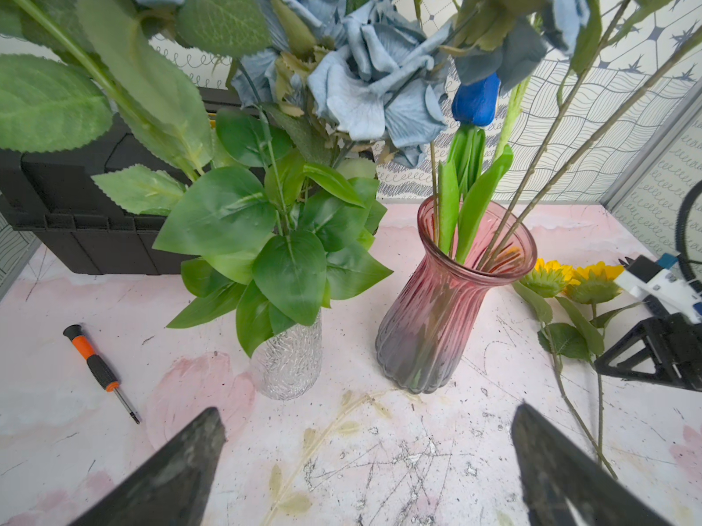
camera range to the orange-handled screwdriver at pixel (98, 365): 34.1 centimetres
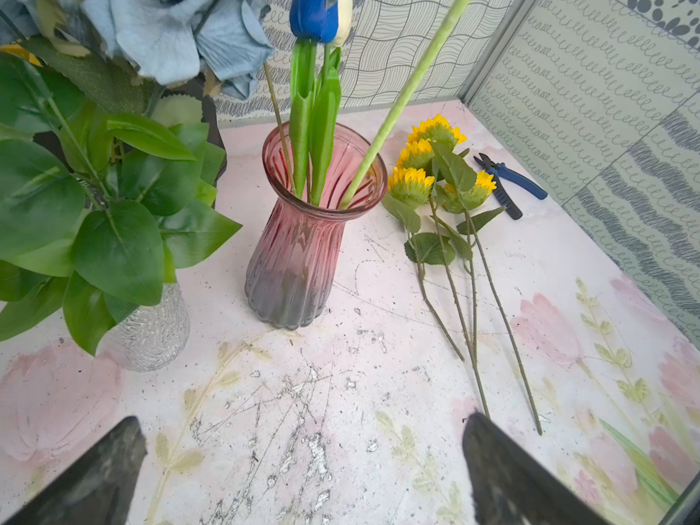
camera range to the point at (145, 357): 29.2 centimetres
